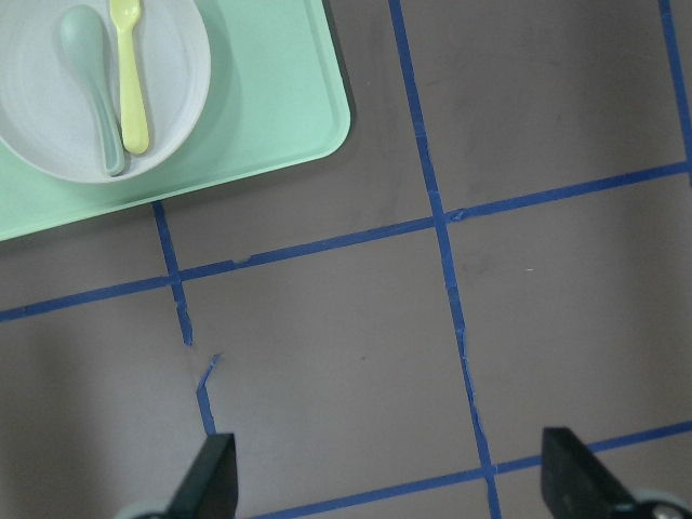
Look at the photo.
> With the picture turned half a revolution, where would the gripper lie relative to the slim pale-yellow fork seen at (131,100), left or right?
Left.
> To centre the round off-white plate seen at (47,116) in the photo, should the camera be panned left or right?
Left.
